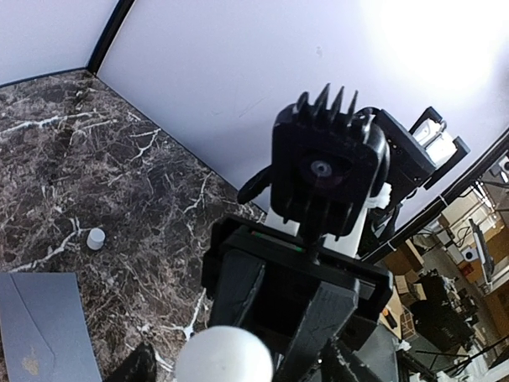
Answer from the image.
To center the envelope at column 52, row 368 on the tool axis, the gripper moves 20 centimeters left and 18 centimeters down.
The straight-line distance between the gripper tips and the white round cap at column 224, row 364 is 4 centimeters.
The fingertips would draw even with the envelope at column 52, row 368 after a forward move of 8 centimeters.
